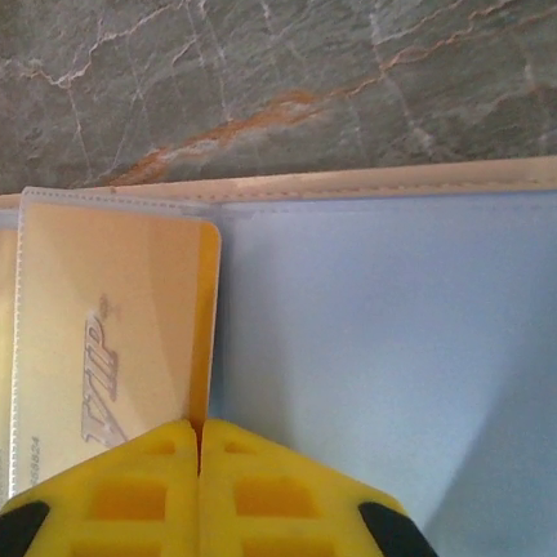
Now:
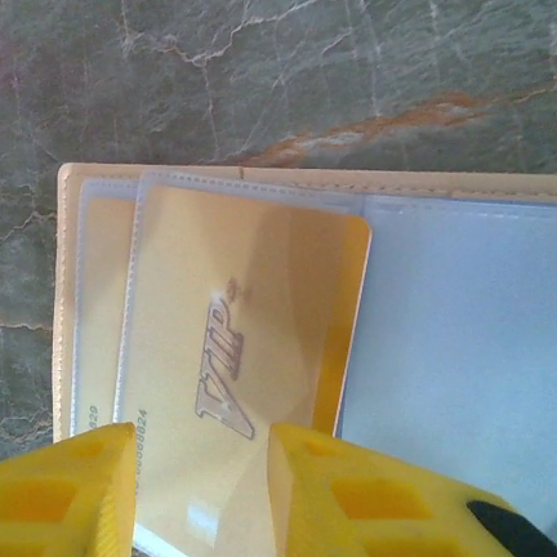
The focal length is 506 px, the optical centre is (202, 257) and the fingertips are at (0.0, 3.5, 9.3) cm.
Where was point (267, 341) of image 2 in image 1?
[138, 357]
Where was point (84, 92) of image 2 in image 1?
out of view
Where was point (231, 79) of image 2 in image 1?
[94, 98]
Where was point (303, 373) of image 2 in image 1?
[172, 388]
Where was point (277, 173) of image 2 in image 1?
[145, 189]
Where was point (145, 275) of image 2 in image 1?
[28, 301]
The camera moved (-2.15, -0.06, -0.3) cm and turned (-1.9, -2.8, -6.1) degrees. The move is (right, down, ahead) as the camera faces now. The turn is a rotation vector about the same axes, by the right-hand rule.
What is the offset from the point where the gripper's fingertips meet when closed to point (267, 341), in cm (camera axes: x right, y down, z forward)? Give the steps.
Same point in image 1: (138, 357)
Lens distortion: small
Without the rotation = (138, 357) rotated by (1.9, 2.8, 6.1) degrees = (154, 333)
Parallax in x = 154 − 267 = -113 px
Pixels from centre = 154 − 202 = -48 px
Depth = (focal length × move right − pixels from centre × move ahead) ÷ parallax = (506 × (-2.15) − (-48) × (-0.3)) ÷ (-113) = (-1087.9 − 14.4) ÷ (-113) = -1102.3 ÷ (-113) = 9.8 cm
Right of the camera = (x − centre x) × depth ÷ focal length = (267 − 202) × 9.8 ÷ 506 = 1.3 cm
Down from the camera = (y − centre y) × depth ÷ focal length = (341 − 257) × 9.8 ÷ 506 = 1.6 cm
Offset = (right, down, depth) − fingertips = (1.3, 1.6, 9.8) − (0.0, 3.5, 9.3) = (1.3, -1.9, 0.5) cm
Between the fingers? maybe
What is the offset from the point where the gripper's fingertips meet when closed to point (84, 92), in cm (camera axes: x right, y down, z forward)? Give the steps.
Same point in image 1: out of view, so can't triangulate
Estimated depth ≈ 14.6 cm
Right of the camera = (x − centre x) × depth ÷ focal length = (84 − 202) × 14.6 ÷ 506 = -3.4 cm
Down from the camera = (y − centre y) × depth ÷ focal length = (92 − 257) × 14.6 ÷ 506 = -4.8 cm
Offset = (right, down, depth) − fingertips = (-3.4, -4.8, 14.6) − (0.0, 3.5, 9.3) = (-3.4, -8.3, 5.3) cm
Between the fingers? no
